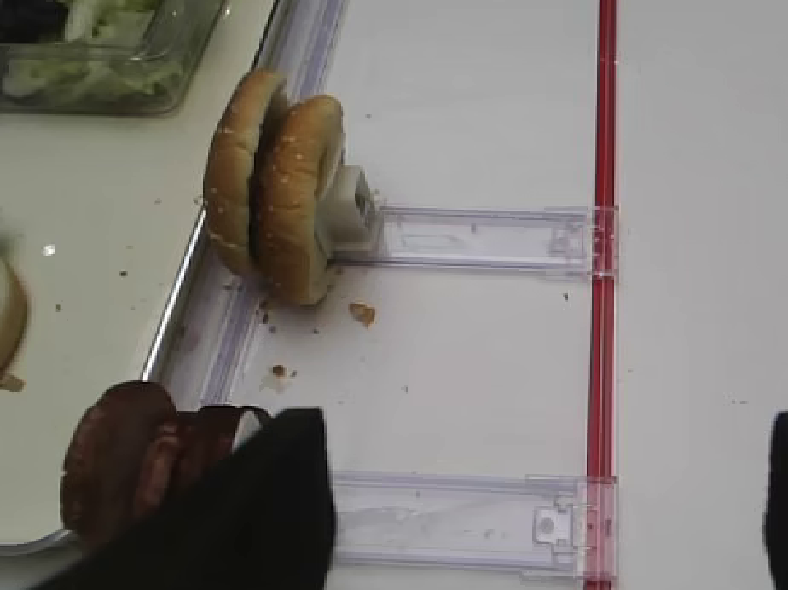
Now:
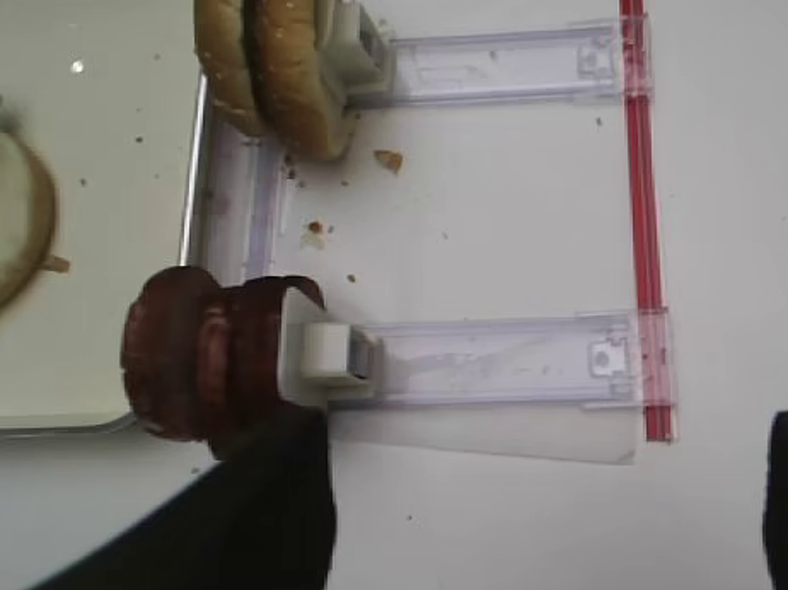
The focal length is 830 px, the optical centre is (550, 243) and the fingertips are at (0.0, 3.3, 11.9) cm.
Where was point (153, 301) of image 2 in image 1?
[111, 406]
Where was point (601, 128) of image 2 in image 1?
[567, 303]
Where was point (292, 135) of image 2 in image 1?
[275, 276]
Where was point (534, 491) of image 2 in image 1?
out of view
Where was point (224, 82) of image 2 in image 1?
[224, 216]
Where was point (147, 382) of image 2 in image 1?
[85, 488]
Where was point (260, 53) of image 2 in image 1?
[262, 195]
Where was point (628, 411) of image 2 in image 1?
[568, 583]
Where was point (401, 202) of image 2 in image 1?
[367, 353]
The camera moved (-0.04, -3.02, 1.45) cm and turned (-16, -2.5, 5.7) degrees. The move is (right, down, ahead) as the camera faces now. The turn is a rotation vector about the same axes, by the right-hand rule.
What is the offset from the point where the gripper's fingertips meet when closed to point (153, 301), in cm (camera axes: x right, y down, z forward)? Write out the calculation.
In image 1: (111, 406)
Lens distortion: small
Corrected for the turn = (111, 406) rotated by (16, 2.5, -5.7) degrees = (171, 211)
Shift in y = 211 - 301 = -90 px
Pixels from centre = 211 - 243 = -32 px
Depth = (focal length * move down - pixels from centre * move ahead) / shift = (830 * (-3.02) - (-32) * 1.45) / (-90) = (-2506.6 - (-46.4)) / (-90) = -2460.2 / (-90) = 27.3 cm
Right of the camera ≈ -12.9 cm
Down from the camera ≈ 1.9 cm
From the fingertips = (right, down, depth) - fingertips = (-12.9, 1.9, 27.3) - (0.0, 3.3, 11.9) = (-12.9, -1.4, 15.4) cm
If I closed now, would that point be between the fingertips? no
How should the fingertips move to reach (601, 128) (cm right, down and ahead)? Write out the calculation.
In image 1: (567, 303)
Lens distortion: small
Corrected for the turn = (567, 303) rotated by (16, 2.5, -5.7) degrees = (598, 65)
Shift in y = 65 - 128 = -63 px
Pixels from centre = 65 - 243 = -178 px
Depth = (focal length * move down - pixels from centre * move ahead) / shift = (830 * (-3.02) - (-178) * 1.45) / (-63) = (-2506.6 - (-258.1)) / (-63) = -2248.5 / (-63) = 35.7 cm
Right of the camera = (x - centre x) * depth / focal length = (601 - 550) * 35.7 / 830 = 2.2 cm
Down from the camera = (y - centre y) * depth / focal length = (128 - 243) * 35.7 / 830 = -4.9 cm
From the fingertips = (right, down, depth) - fingertips = (2.2, -4.9, 35.7) - (0.0, 3.3, 11.9) = (2.2, -8.2, 23.8) cm
If I closed now, would that point be between the fingertips? no
